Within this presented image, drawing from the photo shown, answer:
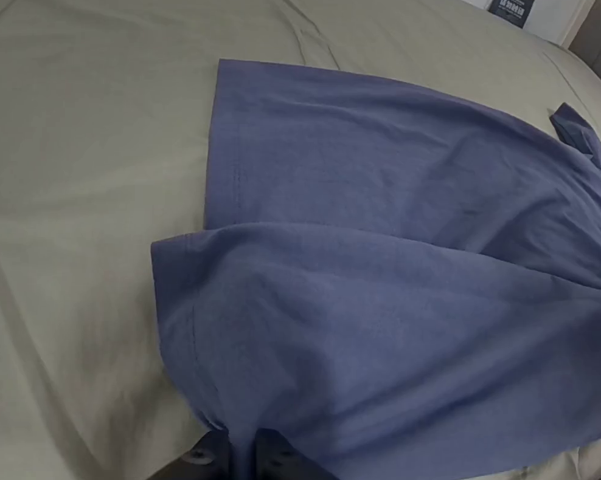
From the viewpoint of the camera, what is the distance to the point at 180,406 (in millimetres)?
135

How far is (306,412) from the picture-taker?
11.7 cm

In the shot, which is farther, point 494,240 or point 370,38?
point 370,38

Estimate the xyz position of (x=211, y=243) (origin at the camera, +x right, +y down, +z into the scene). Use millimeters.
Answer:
(-39, 1, 151)

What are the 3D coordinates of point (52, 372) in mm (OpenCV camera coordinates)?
(-116, 61, 126)

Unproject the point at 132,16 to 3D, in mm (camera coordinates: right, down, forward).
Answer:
(-186, -281, 334)

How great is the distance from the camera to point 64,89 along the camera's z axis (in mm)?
239

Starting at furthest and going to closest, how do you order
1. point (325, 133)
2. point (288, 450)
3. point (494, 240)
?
point (325, 133)
point (494, 240)
point (288, 450)

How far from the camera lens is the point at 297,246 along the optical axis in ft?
0.506

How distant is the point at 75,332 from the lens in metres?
0.140

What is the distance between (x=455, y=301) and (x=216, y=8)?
42.2cm

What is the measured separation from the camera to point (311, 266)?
0.152m

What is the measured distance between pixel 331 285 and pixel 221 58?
258 millimetres

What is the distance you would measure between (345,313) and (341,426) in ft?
0.149

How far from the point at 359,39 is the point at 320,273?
0.358 metres

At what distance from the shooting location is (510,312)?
0.556 ft

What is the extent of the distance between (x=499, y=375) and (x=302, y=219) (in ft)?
0.431

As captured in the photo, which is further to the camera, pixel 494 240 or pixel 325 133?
pixel 325 133

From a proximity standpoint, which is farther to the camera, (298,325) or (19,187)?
(19,187)

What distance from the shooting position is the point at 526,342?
15.9cm

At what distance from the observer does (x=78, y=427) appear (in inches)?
4.55

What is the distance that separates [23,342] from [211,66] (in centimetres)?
26.8

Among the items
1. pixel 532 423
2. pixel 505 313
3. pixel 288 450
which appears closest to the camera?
pixel 288 450
